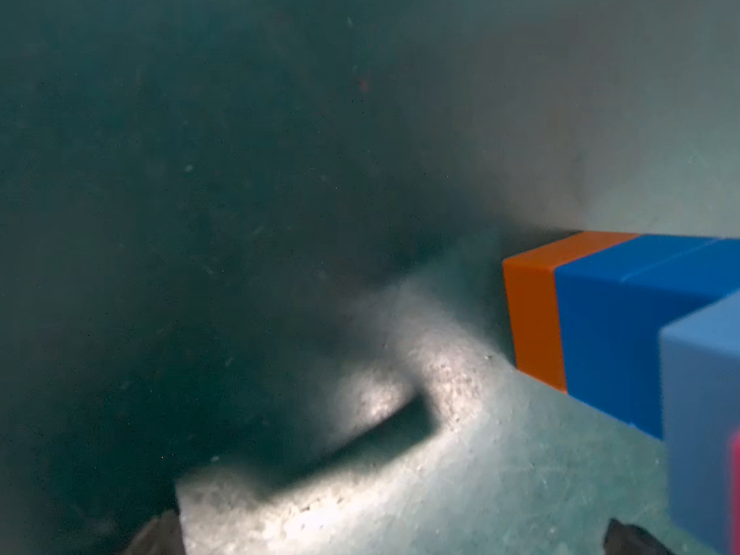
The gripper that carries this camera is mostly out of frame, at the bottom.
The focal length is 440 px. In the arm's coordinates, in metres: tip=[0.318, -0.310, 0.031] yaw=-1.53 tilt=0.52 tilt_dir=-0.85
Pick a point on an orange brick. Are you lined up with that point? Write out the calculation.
Orange brick: pixel (528, 269)
Going straight down, the gripper lands at: (364, 504)
Gap right in the image ≈ 0.039 m
Gap up in the image ≈ 0.054 m
Image right, in the arm's axes = (cos(yaw), sin(yaw)) = (cos(-1.53), sin(-1.53)) = (0.041, -0.999)
Image up, in the arm's axes = (-sin(yaw), cos(yaw)) = (0.999, 0.041)
Move = gap right * image right + gap up * image up = 0.039 * (0.041, -0.999) + 0.054 * (0.999, 0.041) = (0.056, -0.037) m
Target = tip + move = (0.318, -0.310) + (0.056, -0.037) = (0.374, -0.347) m
Length of the move = sqrt(0.056^2 + (-0.037)^2) = 0.067 m
Lined up (within 0.02 m)? 0.067 >= 0.02, so no
